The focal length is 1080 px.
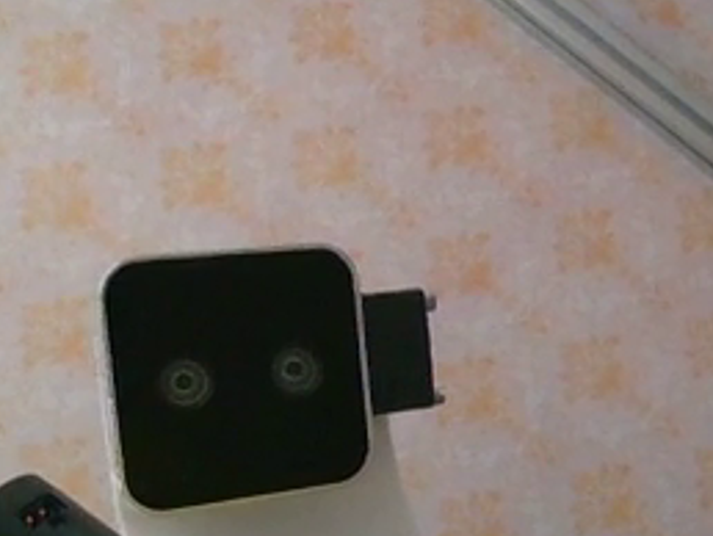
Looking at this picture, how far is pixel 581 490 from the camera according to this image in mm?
741

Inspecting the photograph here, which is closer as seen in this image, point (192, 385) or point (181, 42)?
point (192, 385)

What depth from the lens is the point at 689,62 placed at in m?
0.748

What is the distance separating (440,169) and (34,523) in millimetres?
572

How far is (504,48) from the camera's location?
81.0cm

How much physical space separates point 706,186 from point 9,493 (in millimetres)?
638

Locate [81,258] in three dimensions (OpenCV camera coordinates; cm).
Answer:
(-18.5, -0.5, 78.4)

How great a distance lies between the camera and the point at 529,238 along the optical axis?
780 millimetres

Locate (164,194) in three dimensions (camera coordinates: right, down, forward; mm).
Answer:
(-131, -50, 793)

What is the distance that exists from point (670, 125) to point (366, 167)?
22.3 centimetres

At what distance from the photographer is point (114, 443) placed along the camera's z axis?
18.0 centimetres

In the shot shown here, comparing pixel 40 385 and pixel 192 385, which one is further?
pixel 40 385

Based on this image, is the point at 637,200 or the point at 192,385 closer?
the point at 192,385

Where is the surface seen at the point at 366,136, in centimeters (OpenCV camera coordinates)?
(0.9, -9.4, 79.8)

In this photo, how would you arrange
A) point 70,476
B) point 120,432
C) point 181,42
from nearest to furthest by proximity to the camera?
point 120,432
point 70,476
point 181,42

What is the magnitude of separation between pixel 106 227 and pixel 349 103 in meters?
0.191

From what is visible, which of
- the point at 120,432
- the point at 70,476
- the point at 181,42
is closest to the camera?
the point at 120,432

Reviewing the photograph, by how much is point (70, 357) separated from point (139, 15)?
0.819 ft

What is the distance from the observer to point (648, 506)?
737 mm

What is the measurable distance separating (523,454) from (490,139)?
231 mm

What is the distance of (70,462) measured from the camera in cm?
75.5

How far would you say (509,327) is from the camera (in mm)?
767

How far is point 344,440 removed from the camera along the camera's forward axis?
18.8 cm
